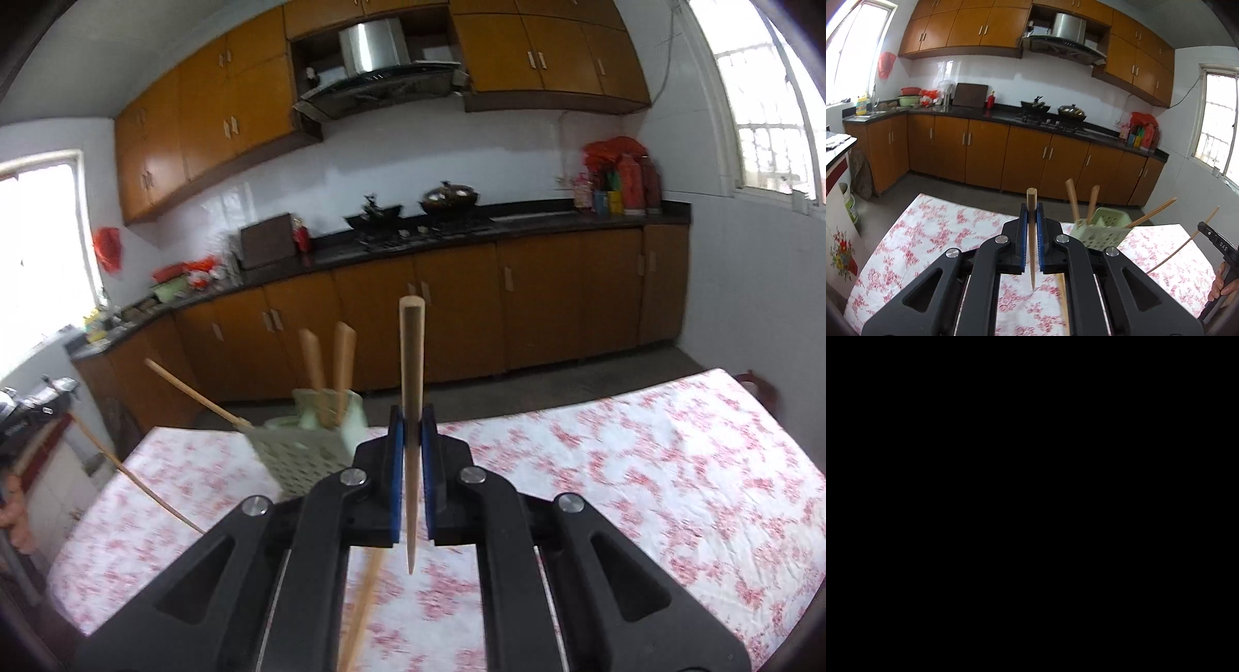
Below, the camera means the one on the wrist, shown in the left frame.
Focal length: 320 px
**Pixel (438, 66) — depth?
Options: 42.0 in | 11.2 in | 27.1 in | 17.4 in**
42.0 in

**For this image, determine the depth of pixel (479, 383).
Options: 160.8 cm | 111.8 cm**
160.8 cm

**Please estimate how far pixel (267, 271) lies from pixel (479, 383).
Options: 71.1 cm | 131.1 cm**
131.1 cm

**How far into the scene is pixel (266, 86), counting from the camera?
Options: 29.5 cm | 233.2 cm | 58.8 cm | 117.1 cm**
117.1 cm

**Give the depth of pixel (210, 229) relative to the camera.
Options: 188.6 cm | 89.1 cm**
188.6 cm

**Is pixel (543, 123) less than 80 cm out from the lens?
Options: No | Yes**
No

